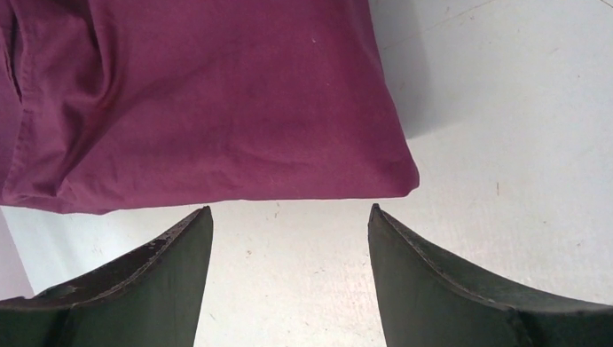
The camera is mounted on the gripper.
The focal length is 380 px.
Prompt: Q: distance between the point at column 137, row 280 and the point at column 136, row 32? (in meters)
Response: 0.311 m

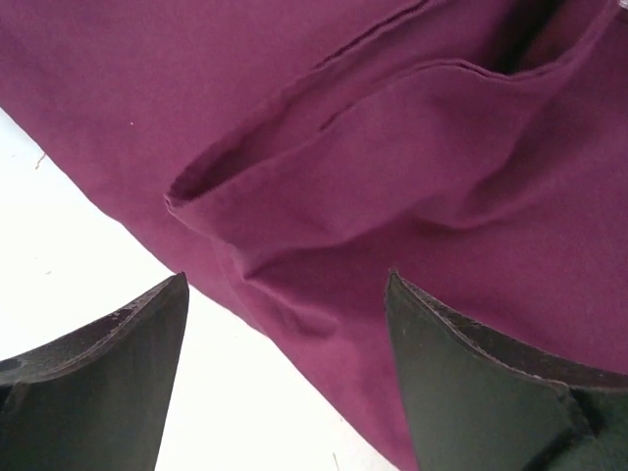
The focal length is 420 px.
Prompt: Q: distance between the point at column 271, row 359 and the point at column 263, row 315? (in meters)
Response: 0.088 m

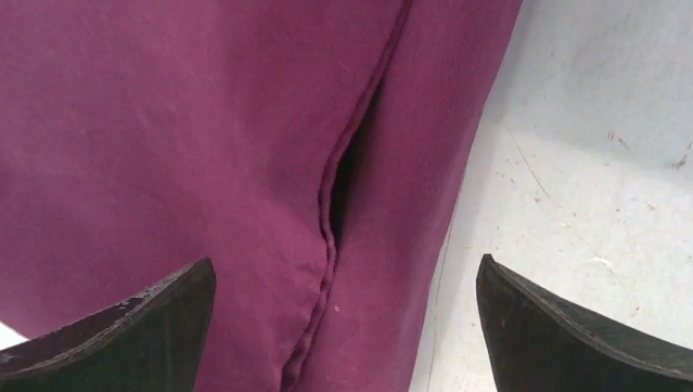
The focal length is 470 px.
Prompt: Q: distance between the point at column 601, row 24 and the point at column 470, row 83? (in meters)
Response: 0.091 m

